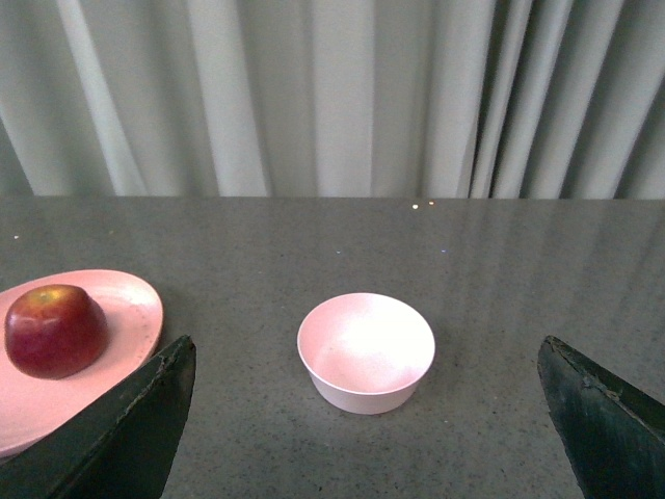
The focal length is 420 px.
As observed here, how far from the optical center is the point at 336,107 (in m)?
0.65

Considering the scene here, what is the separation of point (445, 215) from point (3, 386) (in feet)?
1.98

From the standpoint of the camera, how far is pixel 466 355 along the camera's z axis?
1.382ft

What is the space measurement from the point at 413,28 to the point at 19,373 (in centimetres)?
63.0

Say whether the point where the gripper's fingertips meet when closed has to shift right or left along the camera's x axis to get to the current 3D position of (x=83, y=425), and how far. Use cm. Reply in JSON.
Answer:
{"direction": "left", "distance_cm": 5.0}

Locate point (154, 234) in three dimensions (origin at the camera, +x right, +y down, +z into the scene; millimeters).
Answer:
(-273, -31, 630)

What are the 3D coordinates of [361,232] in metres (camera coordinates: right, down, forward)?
(0.043, -0.034, 0.634)

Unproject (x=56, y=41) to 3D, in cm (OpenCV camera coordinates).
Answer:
(-42.2, -32.6, 62.5)

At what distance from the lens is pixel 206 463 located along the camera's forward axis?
32.5cm

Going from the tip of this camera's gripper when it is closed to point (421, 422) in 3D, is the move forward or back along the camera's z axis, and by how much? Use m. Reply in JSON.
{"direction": "forward", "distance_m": 0.256}

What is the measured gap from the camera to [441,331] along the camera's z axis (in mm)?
453

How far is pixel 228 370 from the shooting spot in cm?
40.4

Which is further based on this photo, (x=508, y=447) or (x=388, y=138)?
(x=388, y=138)

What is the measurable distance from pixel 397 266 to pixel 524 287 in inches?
6.28

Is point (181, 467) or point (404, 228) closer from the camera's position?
point (181, 467)

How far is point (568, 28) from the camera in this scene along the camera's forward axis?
21.95 inches

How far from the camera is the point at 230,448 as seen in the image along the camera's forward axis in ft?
1.10

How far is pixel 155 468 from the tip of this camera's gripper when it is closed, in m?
0.05

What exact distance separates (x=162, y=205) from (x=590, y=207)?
0.74 m

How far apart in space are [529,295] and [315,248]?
28.5 cm

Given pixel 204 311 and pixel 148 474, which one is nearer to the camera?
pixel 148 474

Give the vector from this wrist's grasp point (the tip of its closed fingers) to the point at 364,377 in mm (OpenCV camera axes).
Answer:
(22, 96, 297)

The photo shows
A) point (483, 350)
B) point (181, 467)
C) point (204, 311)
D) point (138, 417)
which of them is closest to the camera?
point (138, 417)

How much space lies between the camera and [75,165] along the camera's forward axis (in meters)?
0.76

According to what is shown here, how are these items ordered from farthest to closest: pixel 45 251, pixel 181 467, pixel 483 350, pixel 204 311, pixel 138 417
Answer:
pixel 45 251, pixel 204 311, pixel 483 350, pixel 181 467, pixel 138 417

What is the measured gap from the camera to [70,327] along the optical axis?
0.38 metres

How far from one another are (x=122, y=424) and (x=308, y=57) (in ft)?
2.09
